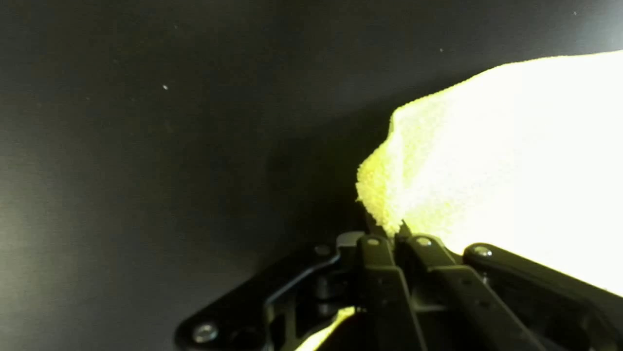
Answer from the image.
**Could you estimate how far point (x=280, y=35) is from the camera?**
17.4 centimetres

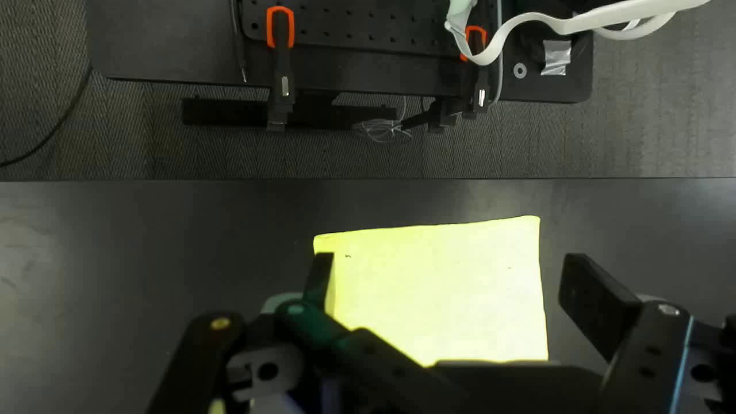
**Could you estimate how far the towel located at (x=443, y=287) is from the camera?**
63.9 centimetres

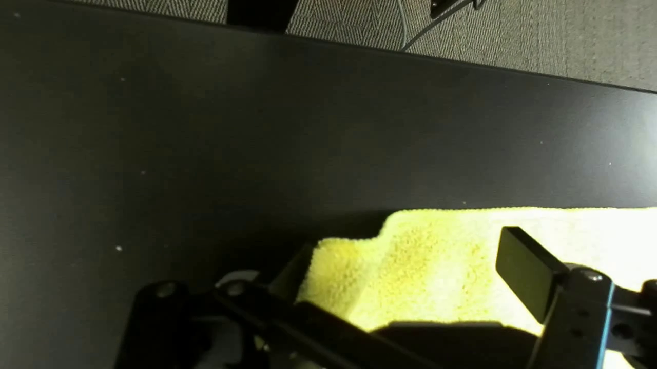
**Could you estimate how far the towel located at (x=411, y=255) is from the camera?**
16.4 centimetres

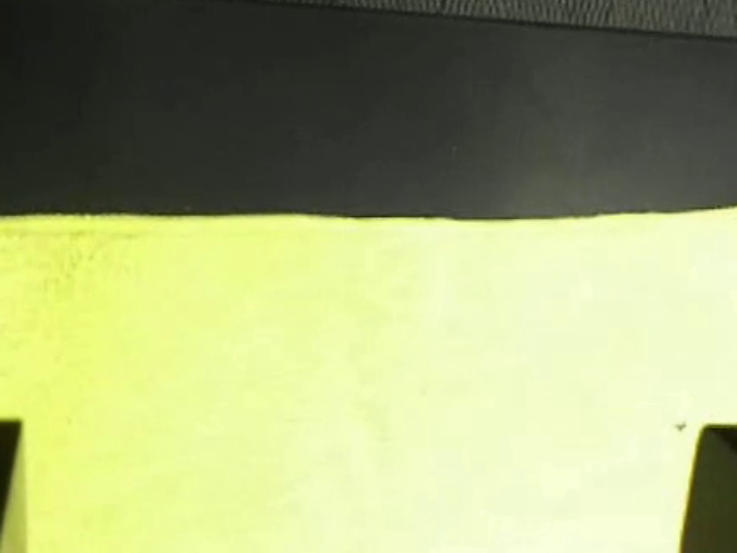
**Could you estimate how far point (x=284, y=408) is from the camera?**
42.1 centimetres

